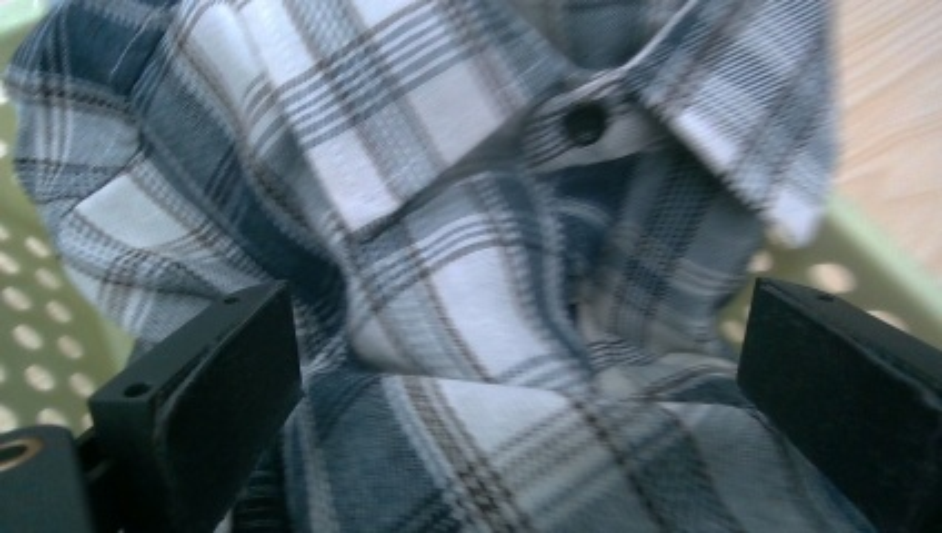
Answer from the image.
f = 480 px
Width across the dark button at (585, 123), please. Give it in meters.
approx. 0.010 meters
